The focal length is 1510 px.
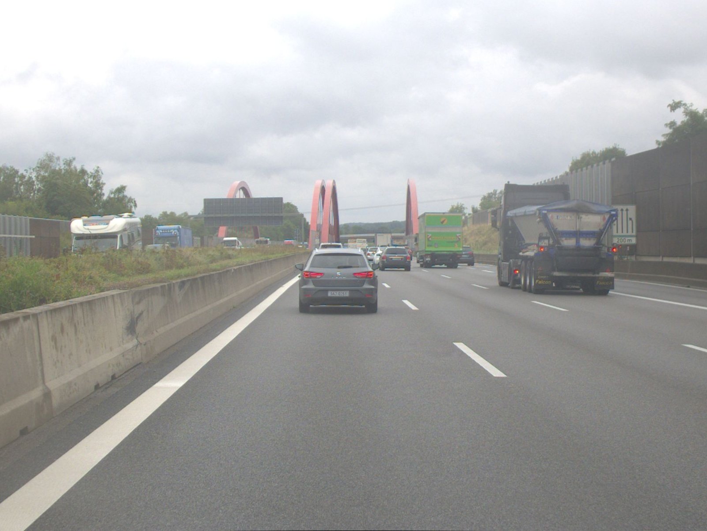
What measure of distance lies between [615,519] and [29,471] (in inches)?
157

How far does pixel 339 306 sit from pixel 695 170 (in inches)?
1627

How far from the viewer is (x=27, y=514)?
8.46 m

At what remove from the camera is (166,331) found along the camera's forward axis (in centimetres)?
2056

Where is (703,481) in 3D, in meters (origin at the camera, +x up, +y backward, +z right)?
(-1.39, -9.82, 2.27)

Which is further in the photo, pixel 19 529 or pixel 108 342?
pixel 108 342

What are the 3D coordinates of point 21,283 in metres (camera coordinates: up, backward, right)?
(-0.25, -20.84, -4.57)

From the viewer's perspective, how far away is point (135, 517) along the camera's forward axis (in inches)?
332

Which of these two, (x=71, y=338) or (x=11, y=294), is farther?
(x=11, y=294)

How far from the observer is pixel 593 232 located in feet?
150

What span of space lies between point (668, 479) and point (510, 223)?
160ft

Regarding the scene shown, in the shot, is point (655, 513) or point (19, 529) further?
point (655, 513)

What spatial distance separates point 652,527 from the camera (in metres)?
8.25

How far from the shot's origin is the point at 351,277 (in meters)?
31.0

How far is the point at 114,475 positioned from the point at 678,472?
12.5 feet

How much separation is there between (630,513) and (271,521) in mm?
2056

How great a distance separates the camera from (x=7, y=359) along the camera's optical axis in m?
11.1

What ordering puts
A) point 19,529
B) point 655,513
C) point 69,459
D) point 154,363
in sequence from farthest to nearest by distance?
1. point 154,363
2. point 69,459
3. point 655,513
4. point 19,529

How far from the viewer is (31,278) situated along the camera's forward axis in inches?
822

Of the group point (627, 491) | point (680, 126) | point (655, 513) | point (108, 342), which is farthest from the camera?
point (680, 126)

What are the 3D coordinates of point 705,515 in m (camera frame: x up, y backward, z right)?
(-1.41, -8.62, 2.00)

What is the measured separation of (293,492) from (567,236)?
37076 millimetres

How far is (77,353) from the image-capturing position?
13921 millimetres
